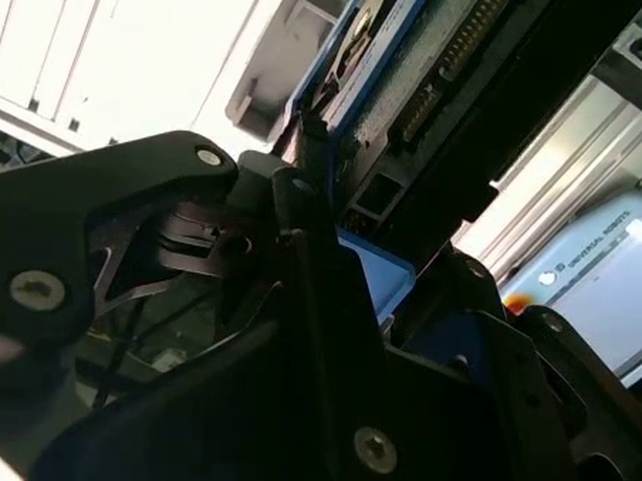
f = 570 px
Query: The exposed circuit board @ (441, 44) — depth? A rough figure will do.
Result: approximately 11 centimeters
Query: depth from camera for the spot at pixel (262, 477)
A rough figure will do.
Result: approximately 6 centimeters
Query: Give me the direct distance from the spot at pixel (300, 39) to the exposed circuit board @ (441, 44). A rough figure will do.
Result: approximately 39 centimeters
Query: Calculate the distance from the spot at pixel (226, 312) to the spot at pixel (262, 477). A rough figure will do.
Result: approximately 5 centimeters
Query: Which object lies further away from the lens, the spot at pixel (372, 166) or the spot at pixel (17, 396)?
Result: the spot at pixel (372, 166)
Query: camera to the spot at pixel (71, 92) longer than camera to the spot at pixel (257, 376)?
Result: yes
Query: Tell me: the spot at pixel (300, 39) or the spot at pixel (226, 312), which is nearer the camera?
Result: the spot at pixel (226, 312)
